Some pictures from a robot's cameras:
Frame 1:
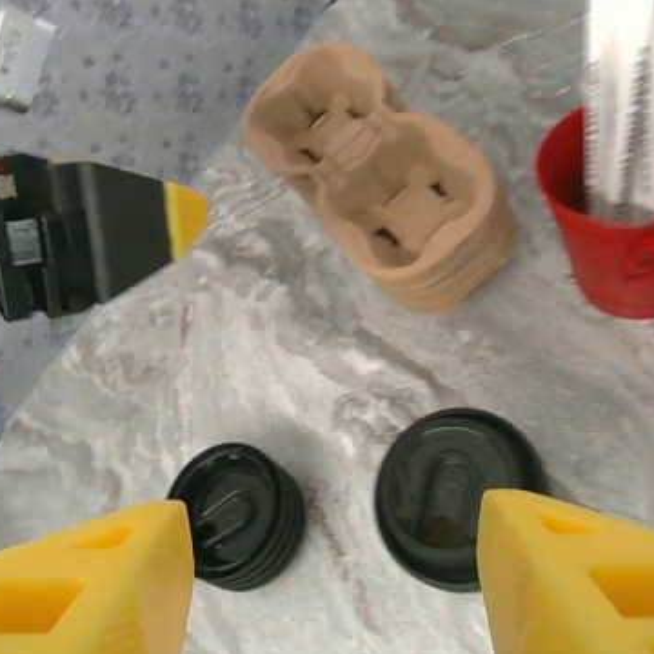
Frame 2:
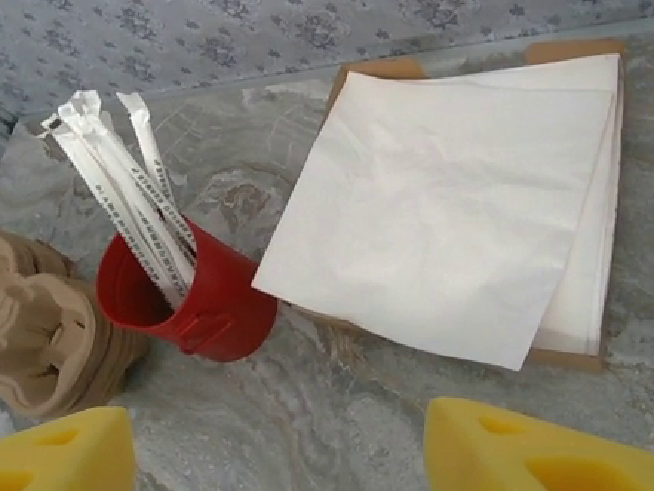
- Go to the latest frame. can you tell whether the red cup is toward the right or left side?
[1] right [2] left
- [2] left
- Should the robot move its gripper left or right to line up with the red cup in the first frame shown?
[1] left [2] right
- [2] right
